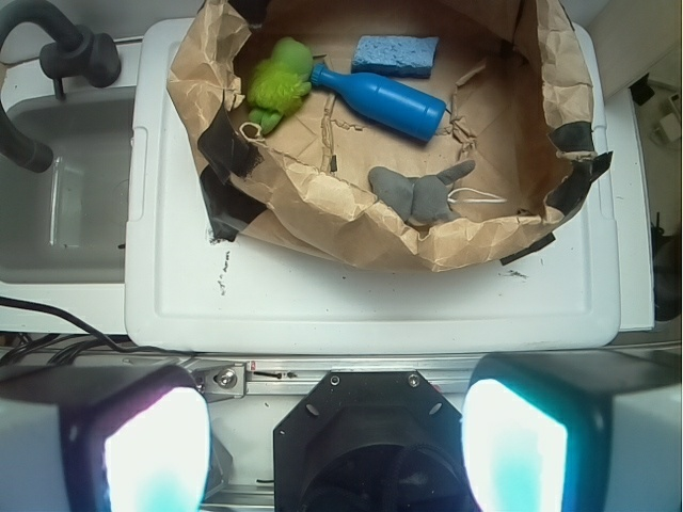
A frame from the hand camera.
So how far is the green animal located at 279,85 from the blue bottle located at 392,104? -> 3.6 in
The length of the green animal located at 279,85 is what? -> 2.9 in
How far does the camera sit from the blue bottle? -> 11.1 in
Before I do anything, I need to know how wide the green animal located at 279,85 is. -> 1.8 in
Estimate depth: the green animal located at 279,85. -> 10.9 in
